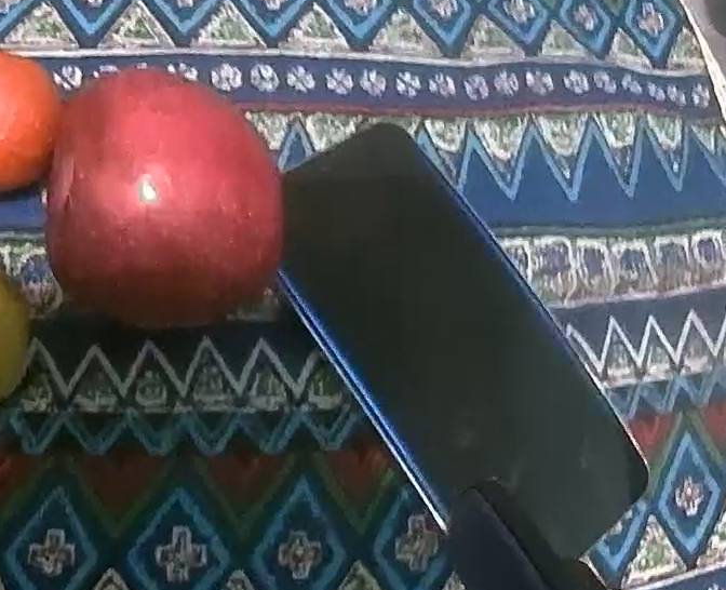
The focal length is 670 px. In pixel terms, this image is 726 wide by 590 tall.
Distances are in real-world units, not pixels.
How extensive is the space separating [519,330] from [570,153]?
8.2 cm

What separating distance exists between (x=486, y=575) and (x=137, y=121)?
0.126m

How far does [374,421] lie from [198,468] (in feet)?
0.176

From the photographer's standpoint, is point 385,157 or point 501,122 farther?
point 501,122

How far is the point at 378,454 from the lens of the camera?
0.203 metres

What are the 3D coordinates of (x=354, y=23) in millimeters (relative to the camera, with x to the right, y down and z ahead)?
(1, -109, 256)

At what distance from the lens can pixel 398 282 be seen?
0.707ft

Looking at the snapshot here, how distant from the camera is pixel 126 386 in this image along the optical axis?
190 millimetres

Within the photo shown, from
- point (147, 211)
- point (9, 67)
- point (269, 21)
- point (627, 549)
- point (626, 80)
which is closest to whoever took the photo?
point (147, 211)

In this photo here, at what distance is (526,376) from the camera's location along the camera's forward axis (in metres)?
0.215

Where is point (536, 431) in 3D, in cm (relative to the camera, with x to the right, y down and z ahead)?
(5.8, 4.3, 20.9)

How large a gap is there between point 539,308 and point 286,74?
0.125 meters

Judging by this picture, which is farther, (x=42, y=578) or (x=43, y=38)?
(x=43, y=38)

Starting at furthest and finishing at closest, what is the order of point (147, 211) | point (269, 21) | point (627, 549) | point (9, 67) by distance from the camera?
1. point (269, 21)
2. point (627, 549)
3. point (9, 67)
4. point (147, 211)

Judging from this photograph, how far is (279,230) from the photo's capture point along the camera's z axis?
17.3 cm

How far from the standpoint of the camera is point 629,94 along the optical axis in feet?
0.870

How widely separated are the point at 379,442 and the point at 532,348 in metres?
0.060

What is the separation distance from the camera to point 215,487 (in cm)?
18.5

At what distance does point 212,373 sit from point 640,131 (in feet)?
0.649

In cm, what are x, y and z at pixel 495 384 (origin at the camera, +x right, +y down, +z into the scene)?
(4.3, 2.8, 21.1)

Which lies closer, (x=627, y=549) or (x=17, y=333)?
(x=17, y=333)

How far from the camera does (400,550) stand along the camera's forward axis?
0.192 m

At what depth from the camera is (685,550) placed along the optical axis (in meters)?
0.210
